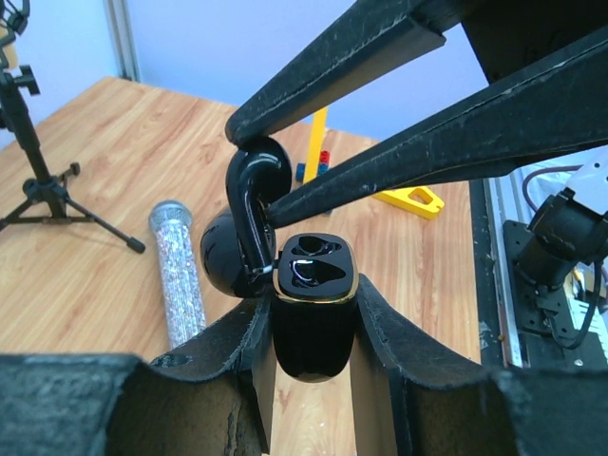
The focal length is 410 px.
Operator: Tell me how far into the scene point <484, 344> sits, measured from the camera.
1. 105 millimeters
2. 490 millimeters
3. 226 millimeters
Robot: 2
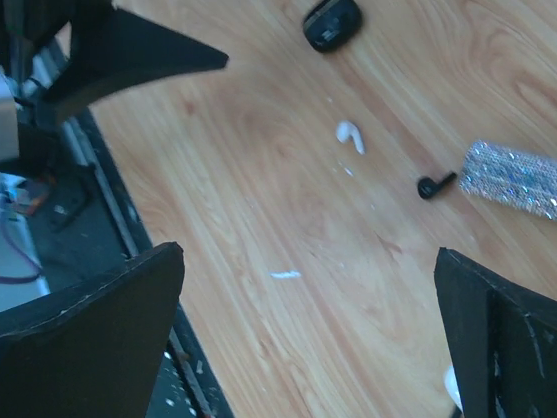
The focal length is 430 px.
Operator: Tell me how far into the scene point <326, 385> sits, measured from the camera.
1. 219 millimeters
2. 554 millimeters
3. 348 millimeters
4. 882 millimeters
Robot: 3
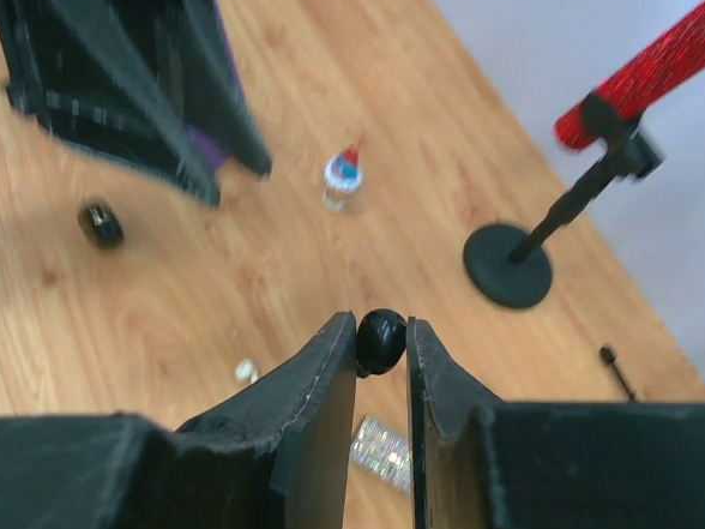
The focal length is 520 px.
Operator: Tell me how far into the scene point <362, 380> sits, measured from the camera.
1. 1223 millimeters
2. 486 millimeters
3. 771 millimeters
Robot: 2
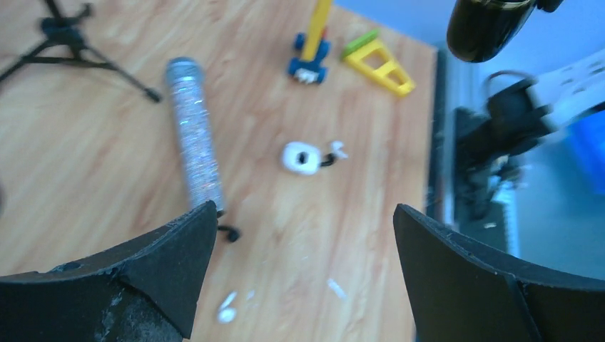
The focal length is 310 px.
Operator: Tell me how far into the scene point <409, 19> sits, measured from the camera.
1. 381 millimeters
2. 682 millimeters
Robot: 2
